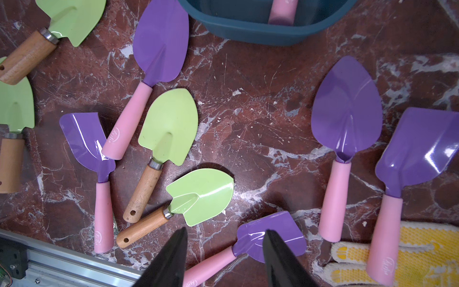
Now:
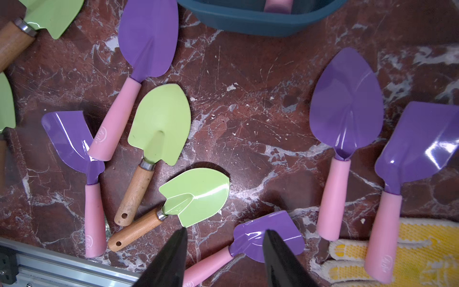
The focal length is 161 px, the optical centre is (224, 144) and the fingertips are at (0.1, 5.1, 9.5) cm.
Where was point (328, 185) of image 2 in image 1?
[329, 187]
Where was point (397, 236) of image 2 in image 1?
[399, 240]
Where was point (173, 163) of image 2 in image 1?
[180, 163]
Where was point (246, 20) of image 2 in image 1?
[252, 31]
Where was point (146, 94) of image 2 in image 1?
[157, 98]
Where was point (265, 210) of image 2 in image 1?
[268, 211]
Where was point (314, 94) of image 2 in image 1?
[316, 99]
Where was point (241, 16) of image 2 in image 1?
[247, 28]
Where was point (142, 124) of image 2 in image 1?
[152, 125]
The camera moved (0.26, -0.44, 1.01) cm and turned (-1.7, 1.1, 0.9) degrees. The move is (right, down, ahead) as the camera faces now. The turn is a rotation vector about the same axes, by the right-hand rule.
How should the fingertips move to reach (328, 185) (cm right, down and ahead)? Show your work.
In image 1: (329, 187)
Lens distortion: small
Corrected for the turn = (329, 187) rotated by (1.7, -1.1, -0.9) degrees = (325, 180)
Parallax in y = 180 - 185 = -5 px, too small to triangulate
Depth ≈ 19.2 cm
Right of the camera ≈ 12.4 cm
Down from the camera ≈ 4.6 cm
From the fingertips = (right, down, depth) - fingertips = (12.4, 4.6, 19.2) - (0.1, 5.1, 9.5) = (12.3, -0.5, 9.7) cm
Would the fingertips close on that exact spot? no
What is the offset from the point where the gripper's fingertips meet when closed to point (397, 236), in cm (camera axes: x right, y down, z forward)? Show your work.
In image 1: (399, 240)
Lens distortion: small
Corrected for the turn = (399, 240) rotated by (1.7, -1.1, -0.9) degrees = (391, 229)
Parallax in y = 229 - 236 = -7 px, too small to triangulate
Depth ≈ 19.3 cm
Right of the camera ≈ 20.8 cm
Down from the camera ≈ 10.3 cm
From the fingertips = (right, down, depth) - fingertips = (20.8, 10.3, 19.3) - (0.1, 5.1, 9.5) = (20.7, 5.2, 9.8) cm
Would the fingertips close on that exact spot? no
